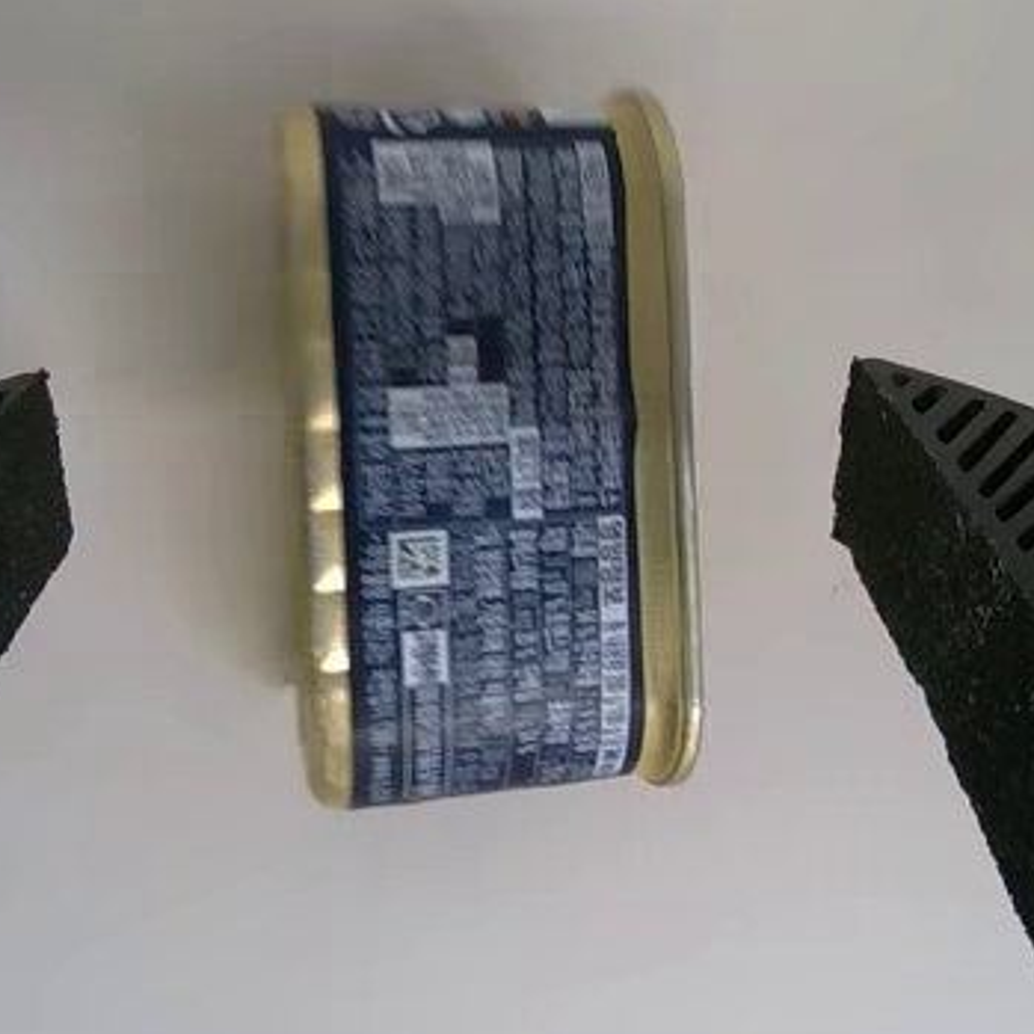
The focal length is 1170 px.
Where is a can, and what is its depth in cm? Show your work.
Location: (478, 460)
Edges: (475, 110), (501, 788)
Size in the image = sqrt((501 - 475)^2 + (788 - 110)^2) = 678 px
Actual size: about 8.4 cm
Distance = focal length * actual size / size in the image = 1170 * 8.4 / 678 = 14.5 cm
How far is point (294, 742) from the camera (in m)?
0.190
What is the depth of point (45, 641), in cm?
17.7
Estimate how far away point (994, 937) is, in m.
0.239
